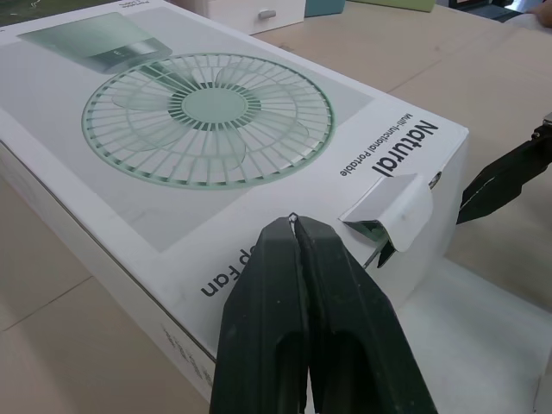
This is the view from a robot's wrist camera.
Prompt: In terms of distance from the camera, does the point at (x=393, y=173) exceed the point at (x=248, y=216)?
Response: yes

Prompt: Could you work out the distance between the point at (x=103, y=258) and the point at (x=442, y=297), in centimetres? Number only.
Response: 18.9

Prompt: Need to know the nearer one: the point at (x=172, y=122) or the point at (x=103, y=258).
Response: point at (x=103, y=258)

